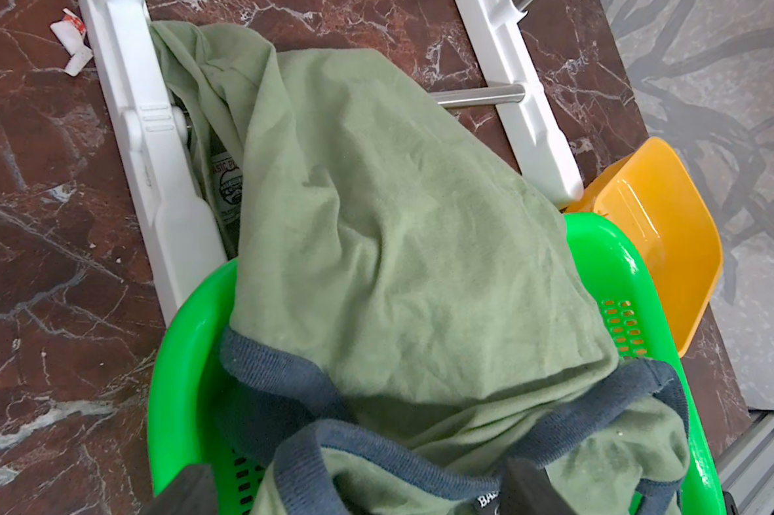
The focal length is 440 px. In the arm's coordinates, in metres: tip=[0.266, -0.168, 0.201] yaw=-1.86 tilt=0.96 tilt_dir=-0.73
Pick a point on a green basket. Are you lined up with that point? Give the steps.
Green basket: pixel (183, 436)
Going straight down, the gripper lands at: (182, 442)
Gap right in the picture ≈ -0.019 m
Gap up in the picture ≈ 0.007 m
Picture right, in the arm's axes = (cos(yaw), sin(yaw)) = (cos(-1.86), sin(-1.86)) = (-0.285, -0.958)
Picture up, in the arm's axes = (-sin(yaw), cos(yaw)) = (0.958, -0.285)
Move = gap right · picture right + gap up · picture up = -0.019 · (-0.285, -0.958) + 0.007 · (0.958, -0.285) = (0.012, 0.016) m
Goal = tip + move = (0.266, -0.168) + (0.012, 0.016) = (0.278, -0.152) m
Distance to move = √(0.012² + 0.016²) = 0.02000 m
Lined up (within 0.02 m)? 0.02000 ≥ 0.02, so no
